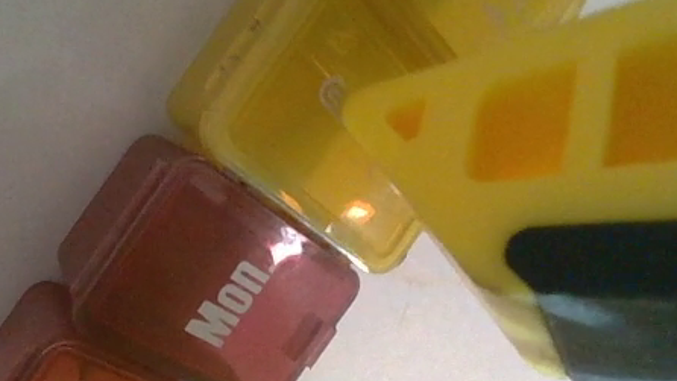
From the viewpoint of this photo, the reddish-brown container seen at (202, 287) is 8.5 centimetres away.
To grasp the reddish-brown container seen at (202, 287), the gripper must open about 2.9 centimetres.
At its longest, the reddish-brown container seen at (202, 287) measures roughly 4.4 centimetres.
